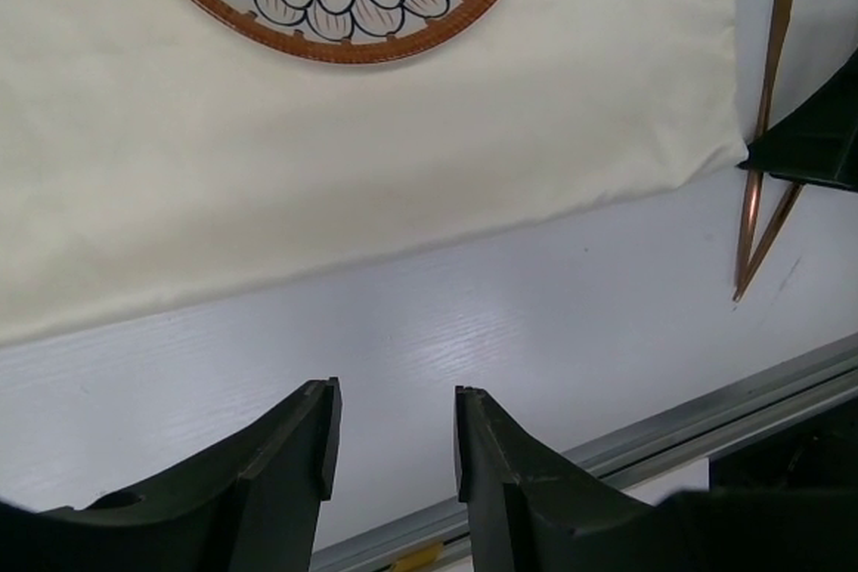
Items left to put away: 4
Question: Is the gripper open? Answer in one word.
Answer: Yes

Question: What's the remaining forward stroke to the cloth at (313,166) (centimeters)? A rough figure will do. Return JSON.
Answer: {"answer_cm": 17}

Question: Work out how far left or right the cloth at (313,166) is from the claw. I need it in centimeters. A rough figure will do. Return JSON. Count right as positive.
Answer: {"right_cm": -5}

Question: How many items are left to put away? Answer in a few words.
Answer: 4 items

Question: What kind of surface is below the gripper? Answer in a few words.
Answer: A white tabletop

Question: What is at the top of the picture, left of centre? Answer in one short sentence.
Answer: It is a round, patterned object with a brown rim, partly out of view.

